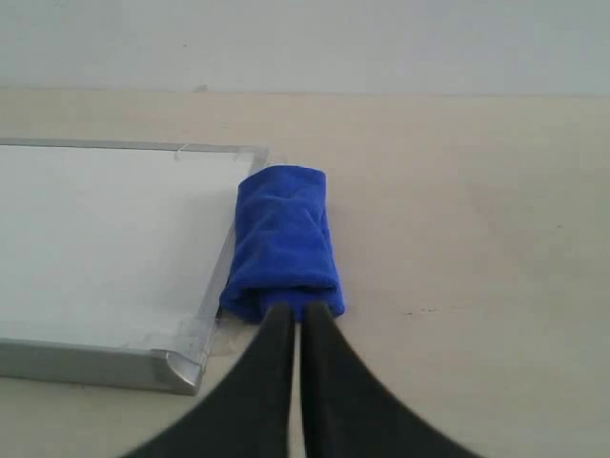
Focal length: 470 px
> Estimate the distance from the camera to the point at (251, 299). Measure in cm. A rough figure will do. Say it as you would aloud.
Thirty-three centimetres.
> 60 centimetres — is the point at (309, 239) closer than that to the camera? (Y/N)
Y.
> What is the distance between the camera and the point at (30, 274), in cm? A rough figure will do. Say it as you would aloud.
Thirty-eight centimetres.
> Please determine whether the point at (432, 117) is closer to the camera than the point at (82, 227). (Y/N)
N.
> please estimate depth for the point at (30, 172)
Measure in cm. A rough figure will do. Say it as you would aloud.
Fifty-one centimetres.
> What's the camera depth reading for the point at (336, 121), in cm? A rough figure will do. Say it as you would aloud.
Sixty centimetres.
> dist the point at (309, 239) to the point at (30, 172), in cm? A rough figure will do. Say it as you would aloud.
Thirty-five centimetres.
